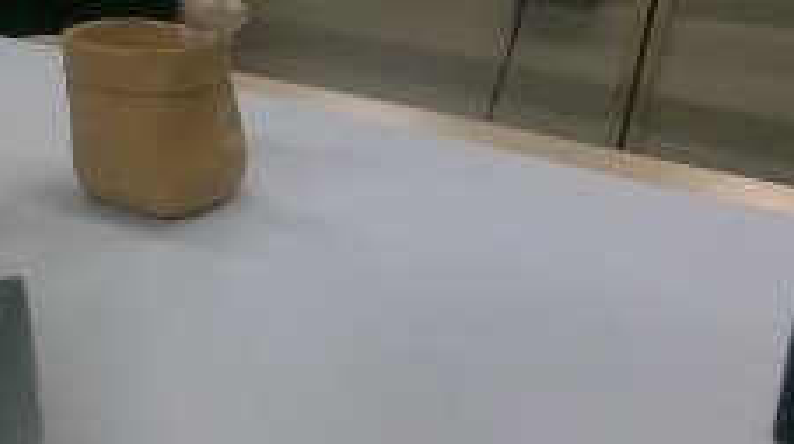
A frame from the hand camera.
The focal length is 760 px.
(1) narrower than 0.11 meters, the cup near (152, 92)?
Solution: Yes.
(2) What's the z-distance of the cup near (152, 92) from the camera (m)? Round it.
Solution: Approximately 0.33 meters.
